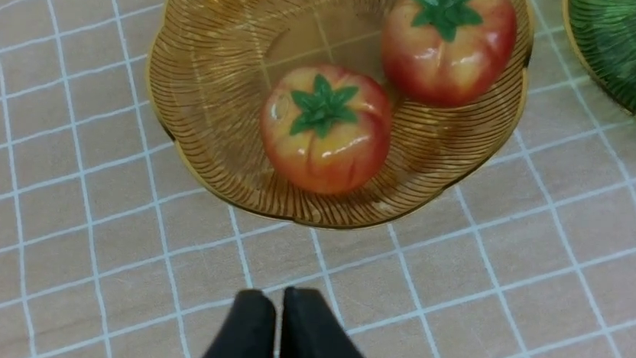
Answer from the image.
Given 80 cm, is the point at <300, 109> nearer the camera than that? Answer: yes
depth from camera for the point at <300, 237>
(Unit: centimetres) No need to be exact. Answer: 45
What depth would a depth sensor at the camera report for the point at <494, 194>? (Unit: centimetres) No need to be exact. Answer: 45
